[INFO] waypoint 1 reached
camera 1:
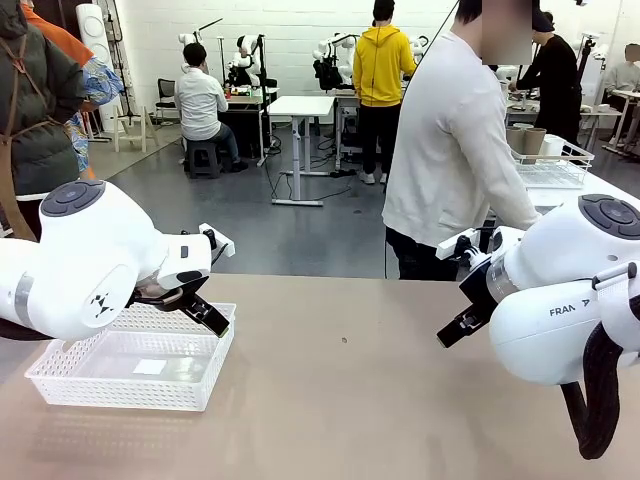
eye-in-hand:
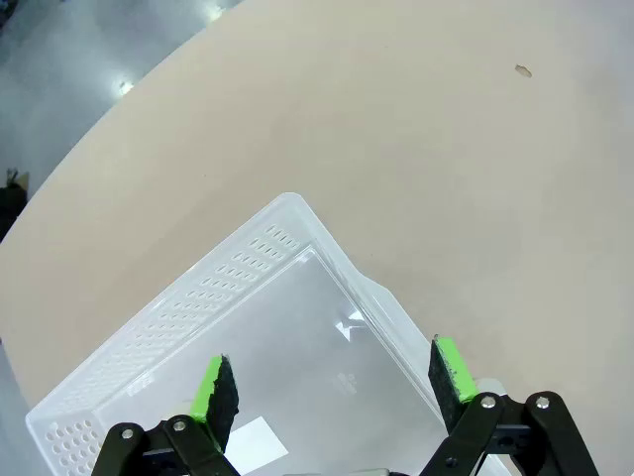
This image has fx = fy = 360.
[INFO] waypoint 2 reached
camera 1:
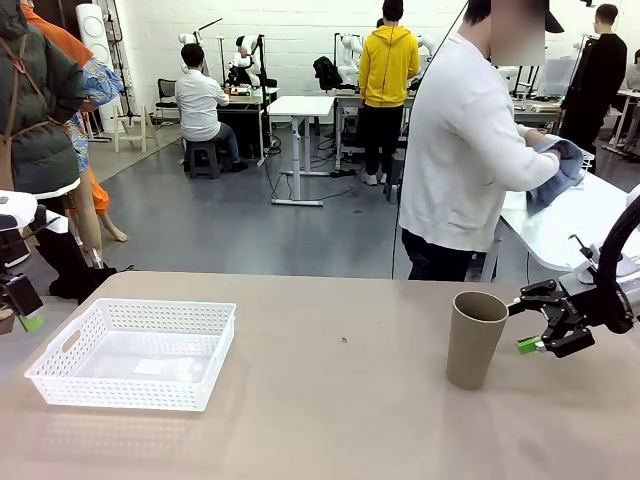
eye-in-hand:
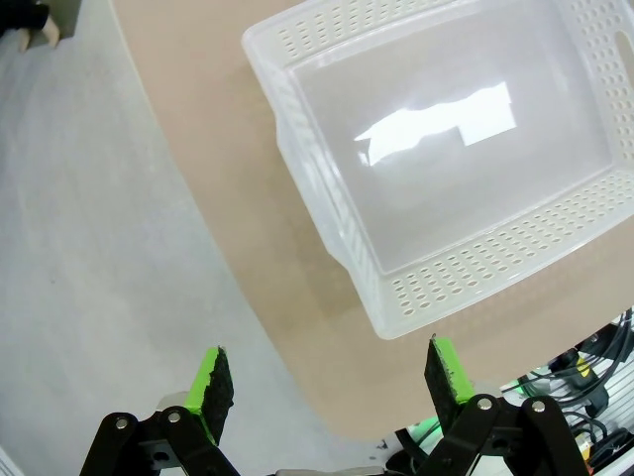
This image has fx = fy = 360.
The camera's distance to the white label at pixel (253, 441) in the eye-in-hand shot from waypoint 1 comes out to 23.9cm.
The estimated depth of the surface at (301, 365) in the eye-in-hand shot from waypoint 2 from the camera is 32.7cm.
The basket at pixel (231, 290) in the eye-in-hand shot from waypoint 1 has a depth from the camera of 23.7cm.
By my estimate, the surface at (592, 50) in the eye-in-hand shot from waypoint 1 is 23.6cm from the camera.
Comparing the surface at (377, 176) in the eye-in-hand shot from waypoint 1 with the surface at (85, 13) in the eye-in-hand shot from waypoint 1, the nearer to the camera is the surface at (377, 176) in the eye-in-hand shot from waypoint 1.
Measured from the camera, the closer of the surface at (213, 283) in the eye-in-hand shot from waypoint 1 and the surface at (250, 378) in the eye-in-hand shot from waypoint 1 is the surface at (213, 283) in the eye-in-hand shot from waypoint 1.
